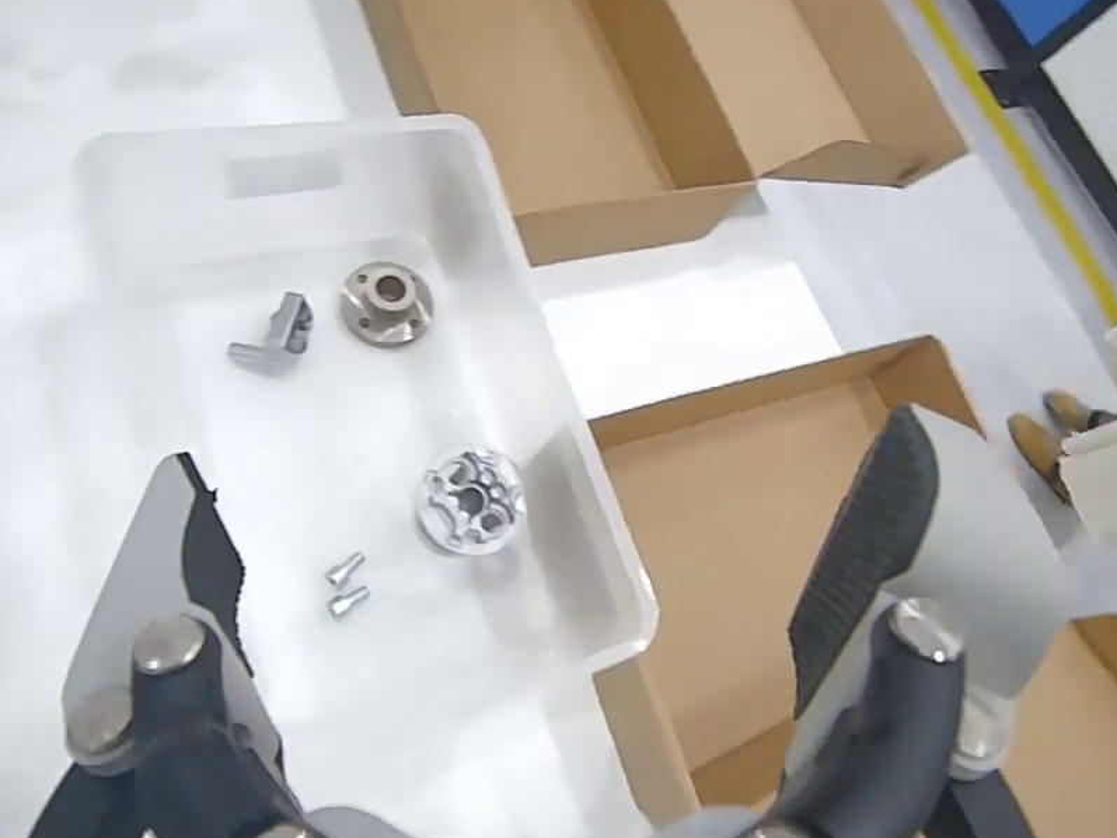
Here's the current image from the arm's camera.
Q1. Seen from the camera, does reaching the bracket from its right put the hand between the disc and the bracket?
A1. yes

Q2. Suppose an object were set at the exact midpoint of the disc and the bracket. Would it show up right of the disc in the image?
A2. no

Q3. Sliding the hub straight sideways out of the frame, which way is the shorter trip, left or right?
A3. left

